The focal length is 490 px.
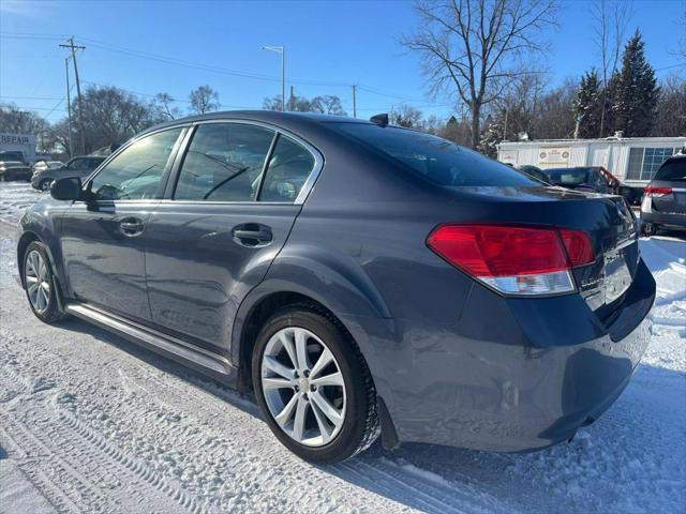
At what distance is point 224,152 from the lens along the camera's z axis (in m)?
2.82

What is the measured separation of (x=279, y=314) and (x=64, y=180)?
7.68 feet

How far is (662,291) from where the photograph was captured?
17.7 feet

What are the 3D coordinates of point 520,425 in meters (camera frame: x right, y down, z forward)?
(0.66, 0.62, 1.80)

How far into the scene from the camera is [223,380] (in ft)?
8.59

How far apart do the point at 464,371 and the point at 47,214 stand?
3682 mm

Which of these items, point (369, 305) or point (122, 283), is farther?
point (122, 283)

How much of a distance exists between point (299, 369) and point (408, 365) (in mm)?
618

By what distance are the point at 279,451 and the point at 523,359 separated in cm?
136

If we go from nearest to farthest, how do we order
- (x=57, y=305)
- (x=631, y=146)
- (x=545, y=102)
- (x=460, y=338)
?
(x=460, y=338)
(x=57, y=305)
(x=631, y=146)
(x=545, y=102)

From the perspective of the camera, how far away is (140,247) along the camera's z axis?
3.01m

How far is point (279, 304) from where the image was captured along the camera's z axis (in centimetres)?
241

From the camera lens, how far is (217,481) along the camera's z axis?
7.23 feet

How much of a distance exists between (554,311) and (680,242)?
28.8ft

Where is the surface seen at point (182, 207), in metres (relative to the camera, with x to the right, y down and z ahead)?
(-0.93, -0.29, 2.84)

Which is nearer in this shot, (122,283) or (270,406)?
(270,406)

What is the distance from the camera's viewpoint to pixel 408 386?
1.94 metres

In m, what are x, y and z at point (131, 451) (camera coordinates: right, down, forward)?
(-1.05, 0.96, 2.41)

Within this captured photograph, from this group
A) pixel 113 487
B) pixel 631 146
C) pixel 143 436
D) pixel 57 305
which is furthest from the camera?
pixel 631 146

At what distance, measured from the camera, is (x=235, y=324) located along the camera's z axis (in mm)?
2510

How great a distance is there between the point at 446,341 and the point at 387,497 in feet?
2.67

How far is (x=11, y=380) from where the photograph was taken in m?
3.13

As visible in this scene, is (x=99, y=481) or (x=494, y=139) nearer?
(x=99, y=481)
